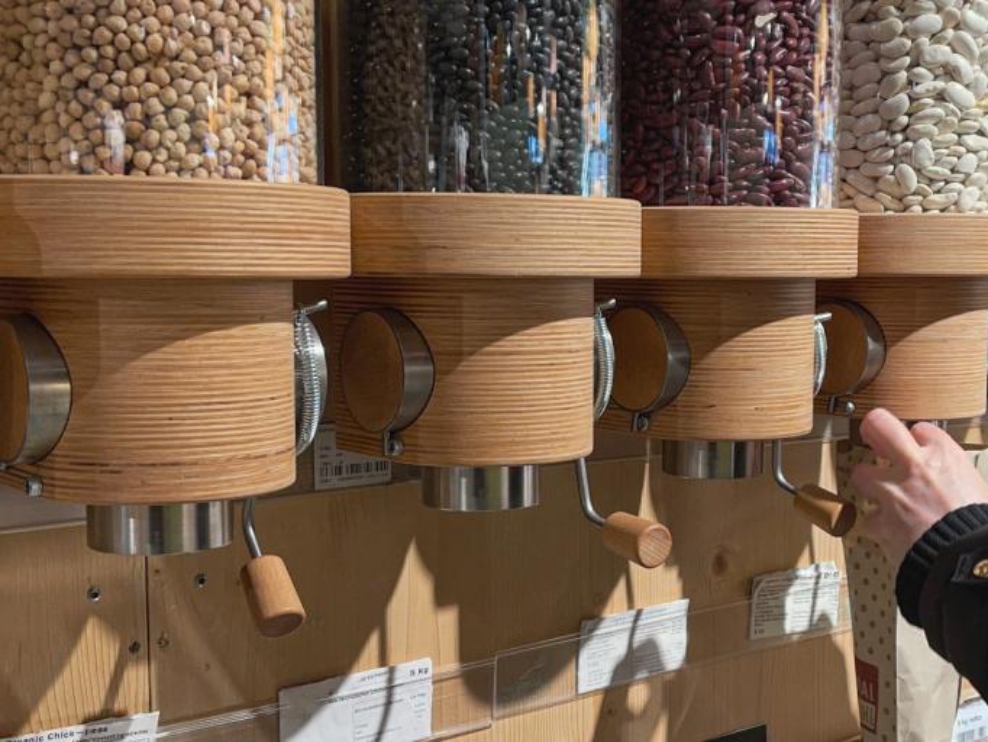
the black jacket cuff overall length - 9 centimetres.
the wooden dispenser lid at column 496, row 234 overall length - 16 centimetres.
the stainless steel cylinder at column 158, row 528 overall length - 8 centimetres.
